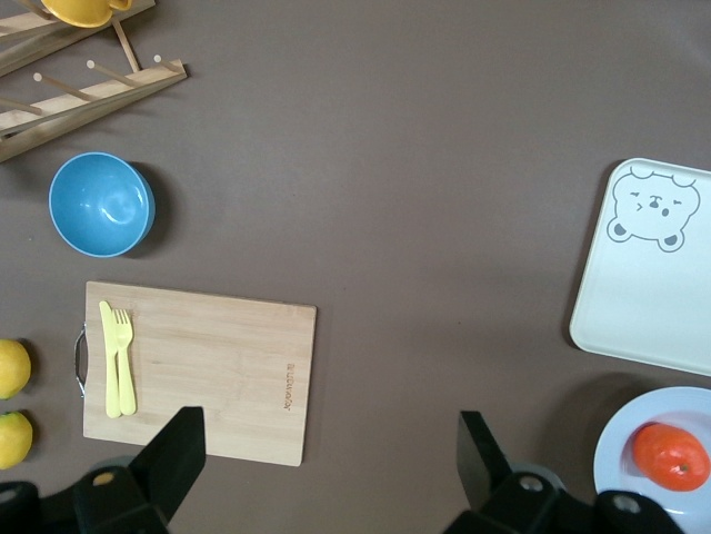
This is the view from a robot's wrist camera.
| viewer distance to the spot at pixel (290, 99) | 579 mm. |
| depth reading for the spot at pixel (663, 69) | 555 mm. |
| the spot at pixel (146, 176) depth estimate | 600 mm. |
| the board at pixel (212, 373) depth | 617 mm. |
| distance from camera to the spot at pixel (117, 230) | 592 mm. |
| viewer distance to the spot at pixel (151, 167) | 598 mm. |
